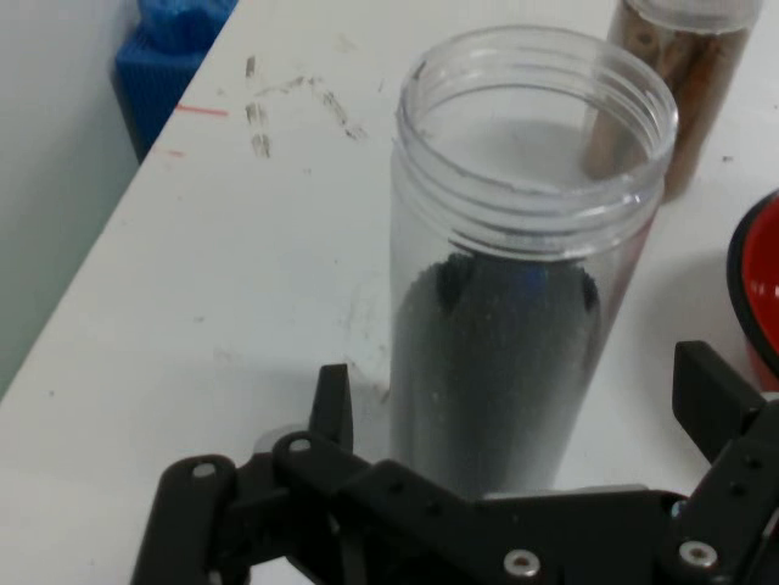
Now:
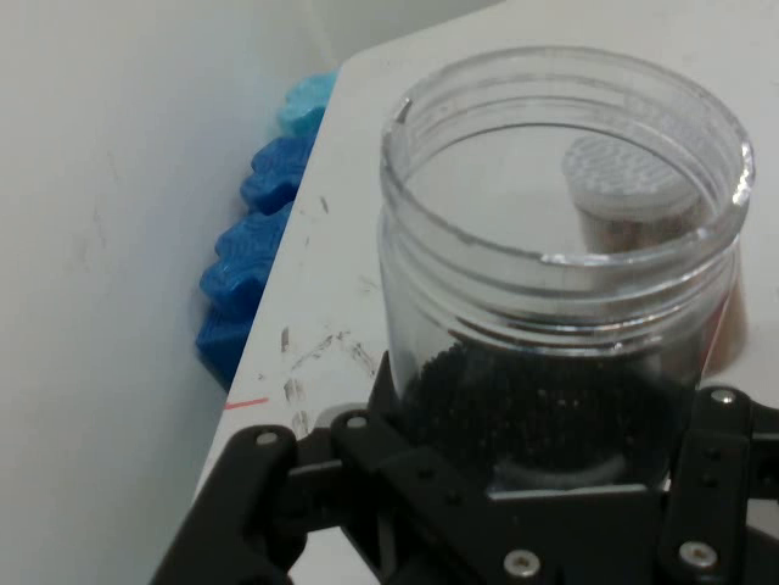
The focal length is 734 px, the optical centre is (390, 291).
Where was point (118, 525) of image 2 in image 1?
[3, 205]
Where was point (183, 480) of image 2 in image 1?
[70, 191]
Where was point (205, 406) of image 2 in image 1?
[106, 128]
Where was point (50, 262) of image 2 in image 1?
out of view
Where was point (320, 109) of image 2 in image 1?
out of view
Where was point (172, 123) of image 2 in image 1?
out of view
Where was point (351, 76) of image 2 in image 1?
out of view
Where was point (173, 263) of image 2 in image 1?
out of view
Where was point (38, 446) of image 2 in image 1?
out of view
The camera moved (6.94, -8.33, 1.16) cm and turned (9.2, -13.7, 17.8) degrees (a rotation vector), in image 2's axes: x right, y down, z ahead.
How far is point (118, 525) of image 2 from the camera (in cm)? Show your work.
In image 1: (3, 205)
Lens distortion: small
Without the rotation = (3, 205) rotated by (-9.2, 13.7, -17.8) degrees = (212, 411)
Shift in y = 411 - 525 = -114 px
Pixels from centre = 411 - 291 = 120 px
Depth = (focal length · move down - pixels from centre · move ahead) / shift = (734 · (-8.33) - 120 · 1.16) / (-114) = (-6114.22 - 139.2) / (-114) = -6253.42 / (-114) = 54.9 cm
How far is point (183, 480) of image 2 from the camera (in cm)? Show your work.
In image 1: (70, 191)
Lens distortion: small
Without the rotation = (70, 191) rotated by (-9.2, 13.7, -17.8) degrees = (264, 380)
Shift in y = 380 - 480 = -100 px
Pixels from centre = 380 - 291 = 89 px
Depth = (focal length · move down - pixels from centre · move ahead) / shift = (734 · (-8.33) - 89 · 1.16) / (-100) = (-6114.22 - 103.24) / (-100) = -6217.46 / (-100) = 62.2 cm
